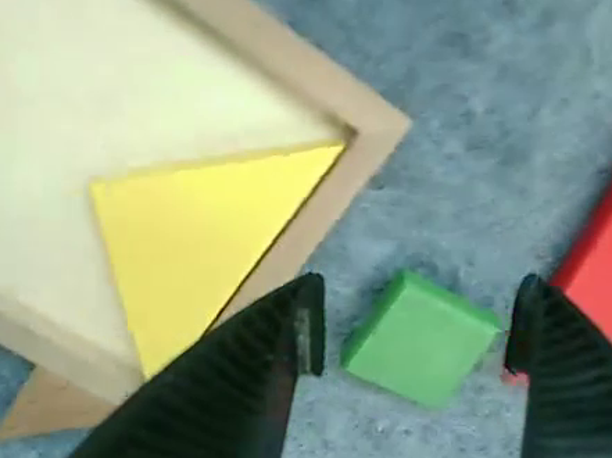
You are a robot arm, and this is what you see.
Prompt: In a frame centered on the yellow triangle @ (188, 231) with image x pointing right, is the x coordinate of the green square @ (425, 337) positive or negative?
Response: Positive.

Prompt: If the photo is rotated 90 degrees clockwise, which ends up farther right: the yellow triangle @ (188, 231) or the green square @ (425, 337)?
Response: The yellow triangle.

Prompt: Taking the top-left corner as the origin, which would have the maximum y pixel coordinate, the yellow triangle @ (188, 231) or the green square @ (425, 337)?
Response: The green square.

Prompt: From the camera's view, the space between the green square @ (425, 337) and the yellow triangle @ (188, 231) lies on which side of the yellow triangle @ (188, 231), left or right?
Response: Right.

